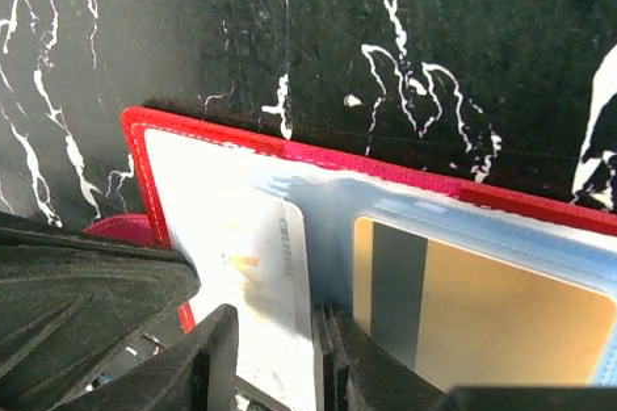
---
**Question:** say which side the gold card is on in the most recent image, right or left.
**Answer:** right

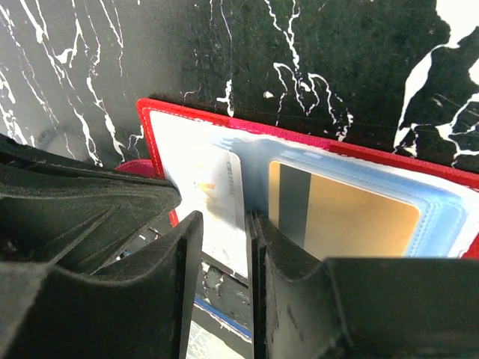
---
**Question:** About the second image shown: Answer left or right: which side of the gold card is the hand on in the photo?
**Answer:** left

